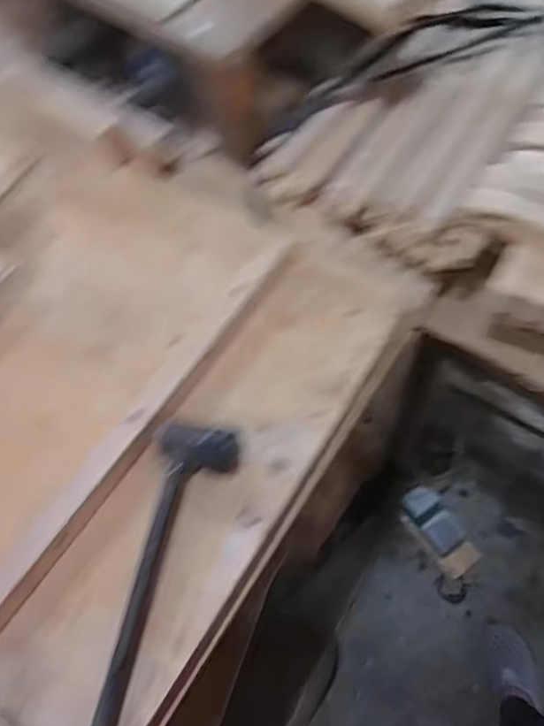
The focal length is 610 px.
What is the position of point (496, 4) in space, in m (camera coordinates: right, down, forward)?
(0.309, -0.489, 0.845)

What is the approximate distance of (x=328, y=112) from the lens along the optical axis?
0.878m

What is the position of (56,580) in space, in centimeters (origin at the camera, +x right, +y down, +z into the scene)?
(-22.4, 22.8, 65.1)

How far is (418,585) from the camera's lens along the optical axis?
1.349 m

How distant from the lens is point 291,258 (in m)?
0.754

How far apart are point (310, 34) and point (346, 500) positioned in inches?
33.46

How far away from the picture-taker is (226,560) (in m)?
0.638

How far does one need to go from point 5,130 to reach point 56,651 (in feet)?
2.118

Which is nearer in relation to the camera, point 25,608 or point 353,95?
point 25,608

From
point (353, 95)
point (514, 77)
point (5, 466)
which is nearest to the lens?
point (5, 466)

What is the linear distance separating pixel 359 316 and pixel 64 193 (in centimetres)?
42.3

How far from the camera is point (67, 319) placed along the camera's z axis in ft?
2.549

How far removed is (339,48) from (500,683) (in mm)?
1248

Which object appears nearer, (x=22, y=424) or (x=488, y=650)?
(x=22, y=424)

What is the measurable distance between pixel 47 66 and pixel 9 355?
1.383 feet

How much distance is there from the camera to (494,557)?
4.534ft

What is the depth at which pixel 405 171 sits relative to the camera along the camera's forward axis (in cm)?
77.6

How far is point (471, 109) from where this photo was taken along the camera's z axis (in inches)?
31.29

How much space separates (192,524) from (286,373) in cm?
20.1

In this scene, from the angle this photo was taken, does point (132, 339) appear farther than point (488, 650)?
No

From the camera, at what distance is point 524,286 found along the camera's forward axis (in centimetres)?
67.9

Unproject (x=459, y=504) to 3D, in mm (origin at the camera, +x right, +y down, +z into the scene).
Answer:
(447, 338, 1417)

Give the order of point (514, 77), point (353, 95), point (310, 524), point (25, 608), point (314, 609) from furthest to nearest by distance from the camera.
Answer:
point (314, 609)
point (310, 524)
point (353, 95)
point (514, 77)
point (25, 608)
